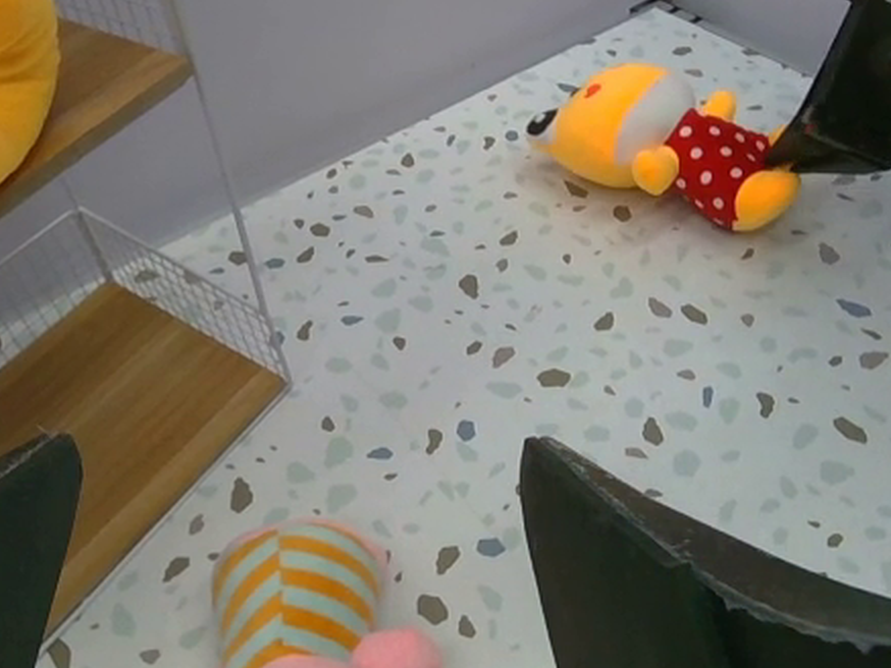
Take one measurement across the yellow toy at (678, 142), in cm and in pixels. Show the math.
Physical span: about 17.5 cm
Opposite edges: (564, 103), (797, 184)
Apparent span = sqrt((797 - 564)^2 + (184 - 103)^2) = 247 px
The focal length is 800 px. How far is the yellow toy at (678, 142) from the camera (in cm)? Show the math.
Distance from the camera = focal length * physical span / apparent span = 800 * 17.5 / 247 = 56.7 cm
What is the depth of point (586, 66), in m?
0.762
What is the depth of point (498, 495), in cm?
47.6
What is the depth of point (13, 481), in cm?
11.8
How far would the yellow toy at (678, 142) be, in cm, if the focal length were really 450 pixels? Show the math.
Distance from the camera = focal length * physical span / apparent span = 450 * 17.5 / 247 = 31.9 cm
